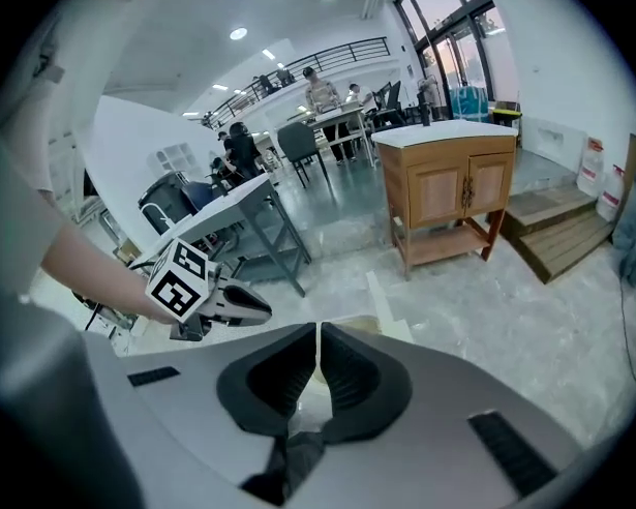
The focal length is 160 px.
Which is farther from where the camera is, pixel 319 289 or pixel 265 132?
pixel 265 132

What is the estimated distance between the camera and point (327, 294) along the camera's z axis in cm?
104.7

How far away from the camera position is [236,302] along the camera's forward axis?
26.1cm

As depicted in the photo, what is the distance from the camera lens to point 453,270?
786mm

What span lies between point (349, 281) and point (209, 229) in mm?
914

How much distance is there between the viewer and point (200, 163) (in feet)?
9.84

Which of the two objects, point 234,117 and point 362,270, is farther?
point 234,117

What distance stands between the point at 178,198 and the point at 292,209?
138.2 centimetres

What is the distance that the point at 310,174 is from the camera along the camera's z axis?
2600mm

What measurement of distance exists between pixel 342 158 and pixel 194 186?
2.19 meters

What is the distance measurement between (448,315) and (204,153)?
532.1cm

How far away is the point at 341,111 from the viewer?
4.978ft

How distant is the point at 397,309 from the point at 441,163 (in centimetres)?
72.6

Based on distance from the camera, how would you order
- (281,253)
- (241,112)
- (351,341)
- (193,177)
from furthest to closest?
(241,112) → (193,177) → (281,253) → (351,341)

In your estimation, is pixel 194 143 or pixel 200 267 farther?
pixel 194 143

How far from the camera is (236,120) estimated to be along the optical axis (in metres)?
4.54

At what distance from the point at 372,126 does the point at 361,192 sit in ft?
3.17

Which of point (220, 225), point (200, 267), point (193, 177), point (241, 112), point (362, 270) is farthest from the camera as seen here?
point (241, 112)

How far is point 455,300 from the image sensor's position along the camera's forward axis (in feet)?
2.19

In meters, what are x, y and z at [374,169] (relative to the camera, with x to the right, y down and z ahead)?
(0.691, -1.040, 1.702)

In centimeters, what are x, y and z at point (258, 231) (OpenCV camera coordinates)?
(-29.9, -11.5, 75.1)

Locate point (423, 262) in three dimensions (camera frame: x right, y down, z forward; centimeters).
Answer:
(59.1, 4.6, 78.0)

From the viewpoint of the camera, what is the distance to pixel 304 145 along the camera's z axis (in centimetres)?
159.0
